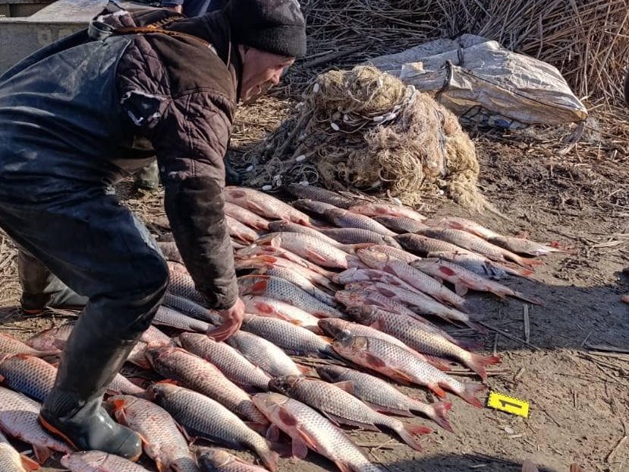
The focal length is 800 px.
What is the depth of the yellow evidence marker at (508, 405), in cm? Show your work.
Opposite edges: (487, 398), (530, 411)
True size parallel to the image plane ~ 22.4 cm
Size in the image = sqrt((530 - 487)**2 + (411 - 398)**2) = 45 px
Depth = focal length * true size / size in the image = 800 * 22.4 / 45 = 398.2 cm
